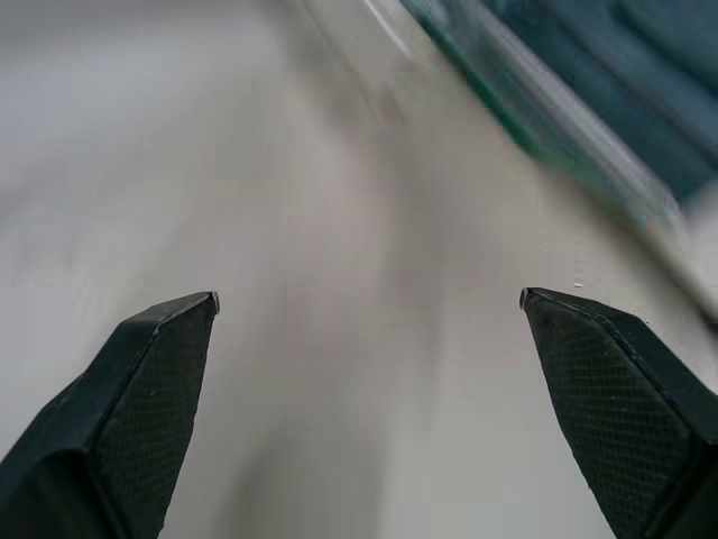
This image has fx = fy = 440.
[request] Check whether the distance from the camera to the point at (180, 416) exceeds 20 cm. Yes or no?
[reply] No.
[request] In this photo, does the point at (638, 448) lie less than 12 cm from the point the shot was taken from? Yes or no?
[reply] Yes.
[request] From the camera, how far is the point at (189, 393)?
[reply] I'd say 8 cm.
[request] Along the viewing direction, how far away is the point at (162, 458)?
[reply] Maybe 7 cm.
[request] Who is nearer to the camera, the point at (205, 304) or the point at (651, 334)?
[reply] It looks like the point at (651, 334) is nearer.
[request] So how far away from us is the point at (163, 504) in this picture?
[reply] Close to 7 cm.
